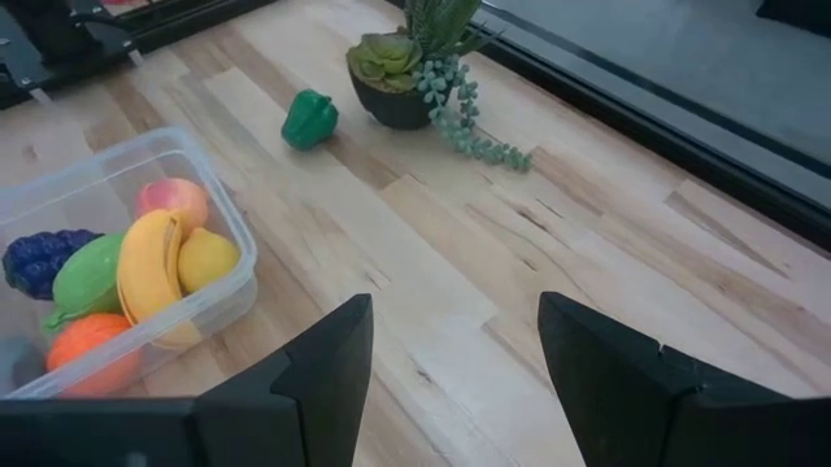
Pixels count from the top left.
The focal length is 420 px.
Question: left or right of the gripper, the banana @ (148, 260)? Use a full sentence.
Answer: Measured against the claw, the banana @ (148, 260) lies left.

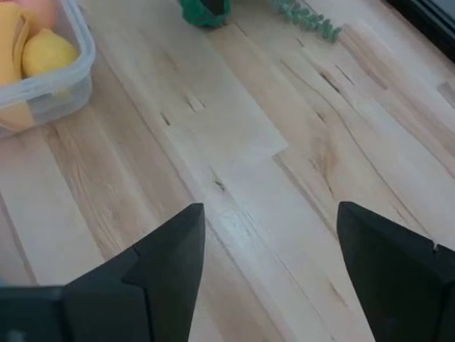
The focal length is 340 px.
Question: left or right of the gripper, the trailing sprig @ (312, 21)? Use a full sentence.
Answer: Measured against the claw, the trailing sprig @ (312, 21) lies right.

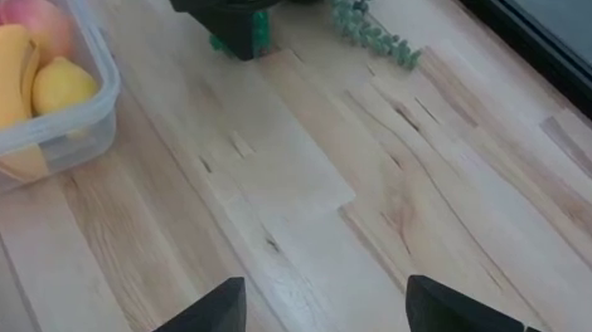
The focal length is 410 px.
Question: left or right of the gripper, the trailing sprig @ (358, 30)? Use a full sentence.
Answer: Measured against the claw, the trailing sprig @ (358, 30) lies right.

